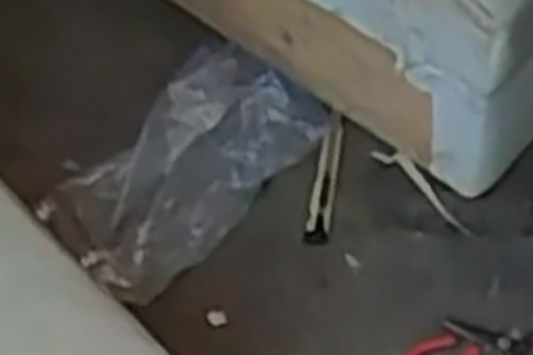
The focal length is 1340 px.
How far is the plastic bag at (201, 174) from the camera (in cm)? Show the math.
Opposite edges: (89, 271), (288, 78)
Physical span ≈ 26.5 cm
Apparent span = √((288 - 89)² + (271 - 78)²) = 277 px
Distance from the camera = focal length × physical span / apparent span = 1340 × 26.5 / 277 = 128.2 cm
